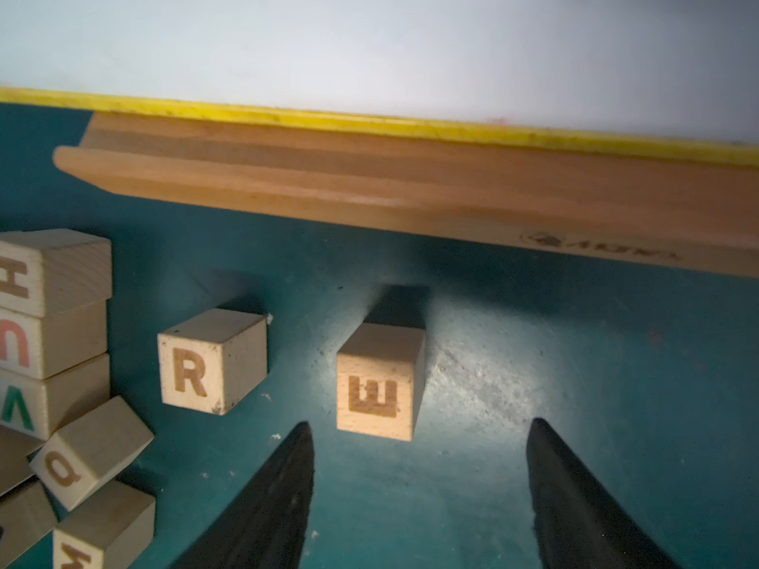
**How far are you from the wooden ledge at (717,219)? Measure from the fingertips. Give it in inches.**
3.6 inches

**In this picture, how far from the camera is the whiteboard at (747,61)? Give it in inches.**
2.6 inches

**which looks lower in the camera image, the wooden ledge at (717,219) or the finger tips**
the finger tips

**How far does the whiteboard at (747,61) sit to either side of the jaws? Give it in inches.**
2.7 inches right

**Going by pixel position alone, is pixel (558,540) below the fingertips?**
yes

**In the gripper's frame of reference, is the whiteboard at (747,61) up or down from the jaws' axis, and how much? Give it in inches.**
3.6 inches up

